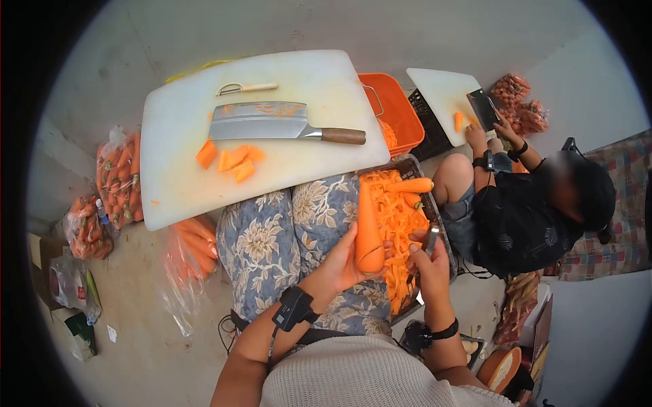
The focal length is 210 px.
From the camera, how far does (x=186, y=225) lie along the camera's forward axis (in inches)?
21.74

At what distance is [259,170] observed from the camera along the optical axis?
0.359 metres

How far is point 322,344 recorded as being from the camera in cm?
29.7

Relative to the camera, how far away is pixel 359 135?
0.399 metres

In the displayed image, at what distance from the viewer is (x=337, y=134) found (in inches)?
15.31

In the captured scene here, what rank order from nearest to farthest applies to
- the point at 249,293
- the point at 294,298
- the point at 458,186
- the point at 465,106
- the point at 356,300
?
the point at 294,298
the point at 249,293
the point at 356,300
the point at 458,186
the point at 465,106

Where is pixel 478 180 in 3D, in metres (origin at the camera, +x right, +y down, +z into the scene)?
(0.433, -0.114, 0.567)

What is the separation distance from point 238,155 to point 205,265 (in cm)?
43.0

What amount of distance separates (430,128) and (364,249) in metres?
0.625

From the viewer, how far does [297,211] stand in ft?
1.420

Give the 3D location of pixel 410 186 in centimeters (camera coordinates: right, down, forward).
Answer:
(22.1, -9.8, 67.5)

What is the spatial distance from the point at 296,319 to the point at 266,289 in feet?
0.349

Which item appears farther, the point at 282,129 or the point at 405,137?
the point at 405,137

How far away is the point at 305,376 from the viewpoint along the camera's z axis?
231 millimetres

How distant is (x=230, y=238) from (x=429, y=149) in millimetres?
793

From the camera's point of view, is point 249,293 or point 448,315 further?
point 249,293

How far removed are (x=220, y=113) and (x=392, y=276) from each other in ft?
1.978

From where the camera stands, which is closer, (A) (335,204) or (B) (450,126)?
(A) (335,204)

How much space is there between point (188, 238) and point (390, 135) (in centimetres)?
81.1

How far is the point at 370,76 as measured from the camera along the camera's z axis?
0.633 m

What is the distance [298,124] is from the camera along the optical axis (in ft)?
1.242

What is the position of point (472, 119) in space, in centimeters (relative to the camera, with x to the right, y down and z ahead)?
(52.8, -39.9, 67.6)

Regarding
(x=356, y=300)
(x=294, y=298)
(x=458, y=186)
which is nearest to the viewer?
(x=294, y=298)
